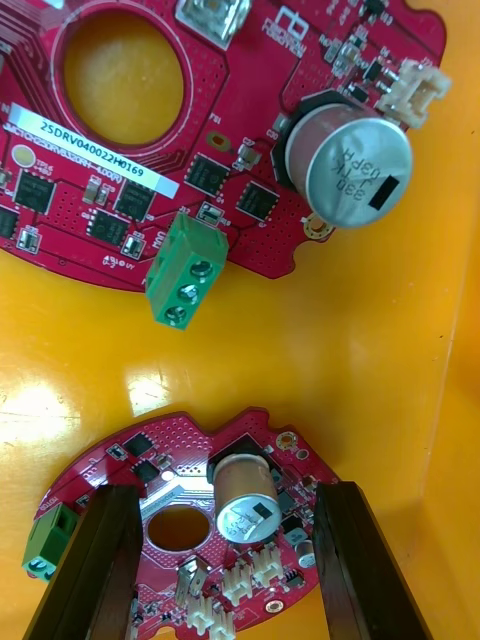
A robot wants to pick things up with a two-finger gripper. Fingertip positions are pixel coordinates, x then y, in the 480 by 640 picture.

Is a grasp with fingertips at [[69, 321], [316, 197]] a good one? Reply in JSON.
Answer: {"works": false, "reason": "blocked"}

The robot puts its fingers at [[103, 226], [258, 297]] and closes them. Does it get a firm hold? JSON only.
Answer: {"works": true}

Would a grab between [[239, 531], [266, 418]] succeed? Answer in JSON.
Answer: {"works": true}

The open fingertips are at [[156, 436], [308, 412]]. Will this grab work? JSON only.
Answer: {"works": false, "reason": "slips"}

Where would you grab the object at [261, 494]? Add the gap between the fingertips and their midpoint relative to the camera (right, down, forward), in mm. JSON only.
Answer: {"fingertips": [[171, 492], [312, 465]], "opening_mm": 38, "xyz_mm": [3, 45, 104]}

